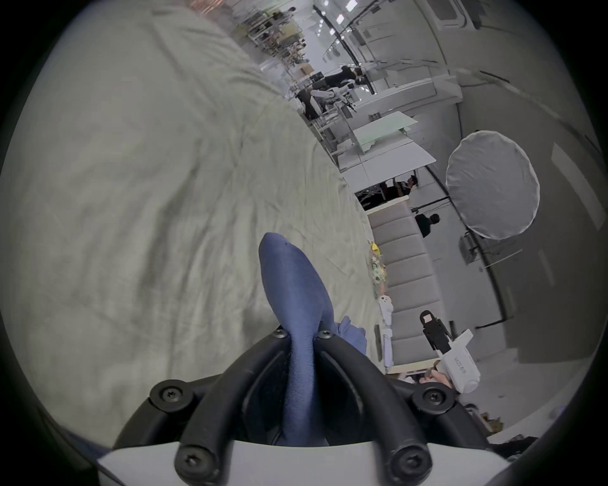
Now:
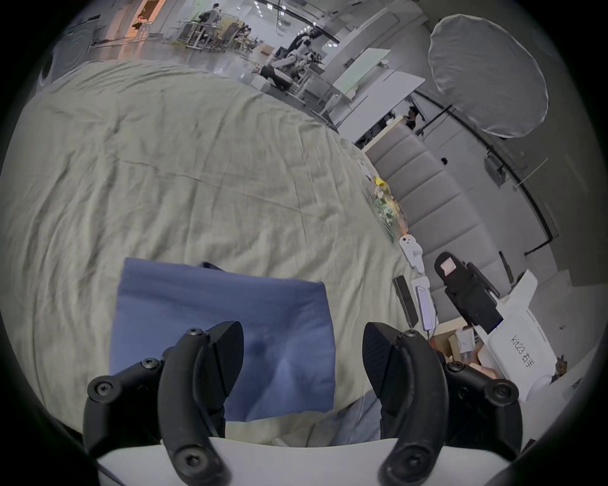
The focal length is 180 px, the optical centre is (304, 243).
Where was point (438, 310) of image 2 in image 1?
[395, 355]
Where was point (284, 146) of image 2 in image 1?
[333, 210]
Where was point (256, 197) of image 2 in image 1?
[327, 257]
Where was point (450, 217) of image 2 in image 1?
[419, 290]
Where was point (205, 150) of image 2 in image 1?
[303, 206]
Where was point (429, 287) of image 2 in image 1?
[391, 336]
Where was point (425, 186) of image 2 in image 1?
[407, 261]
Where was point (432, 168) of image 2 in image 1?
[417, 249]
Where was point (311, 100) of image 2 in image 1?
[328, 137]
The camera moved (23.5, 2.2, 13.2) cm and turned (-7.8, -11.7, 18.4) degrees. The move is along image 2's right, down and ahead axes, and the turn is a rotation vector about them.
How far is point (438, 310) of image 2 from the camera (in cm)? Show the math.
Same point in image 1: (395, 355)
Lens distortion: too large to triangulate
Depth by eye ≈ 59.6 cm
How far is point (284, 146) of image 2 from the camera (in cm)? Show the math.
Same point in image 1: (333, 210)
Lens distortion: too large to triangulate
Depth by eye ≈ 47.1 cm
